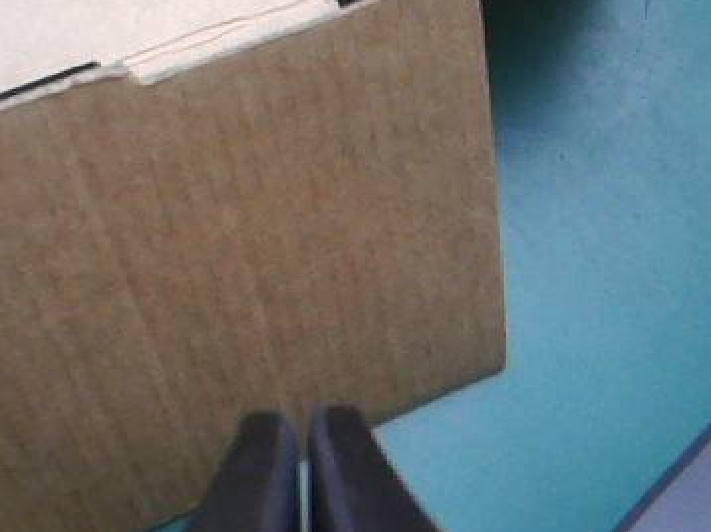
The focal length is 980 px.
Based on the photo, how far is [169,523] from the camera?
209 millimetres

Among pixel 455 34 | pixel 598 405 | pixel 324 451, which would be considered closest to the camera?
pixel 324 451

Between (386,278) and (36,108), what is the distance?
3.09 inches

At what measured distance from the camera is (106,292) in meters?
0.170

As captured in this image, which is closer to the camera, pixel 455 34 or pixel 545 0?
pixel 455 34

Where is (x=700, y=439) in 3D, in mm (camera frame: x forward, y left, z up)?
(228, -76, -39)

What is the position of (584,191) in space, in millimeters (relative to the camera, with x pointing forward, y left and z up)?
(239, -55, 18)

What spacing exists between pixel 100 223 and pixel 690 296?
0.142 meters

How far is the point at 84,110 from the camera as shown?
149 mm

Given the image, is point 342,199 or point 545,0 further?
point 545,0

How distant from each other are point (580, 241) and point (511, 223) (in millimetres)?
17

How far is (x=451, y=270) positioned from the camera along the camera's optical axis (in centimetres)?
20.2

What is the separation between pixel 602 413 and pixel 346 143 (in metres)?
0.095

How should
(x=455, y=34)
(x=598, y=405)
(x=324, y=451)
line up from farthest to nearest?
(x=598, y=405) > (x=455, y=34) > (x=324, y=451)

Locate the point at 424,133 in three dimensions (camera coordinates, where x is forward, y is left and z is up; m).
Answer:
(0.179, -0.012, 0.024)

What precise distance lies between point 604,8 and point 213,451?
5.76 inches

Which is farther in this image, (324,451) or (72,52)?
(72,52)

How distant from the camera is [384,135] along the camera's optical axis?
0.176 meters

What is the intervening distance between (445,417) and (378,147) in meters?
0.073

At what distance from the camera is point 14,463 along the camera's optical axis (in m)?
0.183

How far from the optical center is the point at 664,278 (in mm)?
236

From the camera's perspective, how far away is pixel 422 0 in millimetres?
163

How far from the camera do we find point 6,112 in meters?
0.144
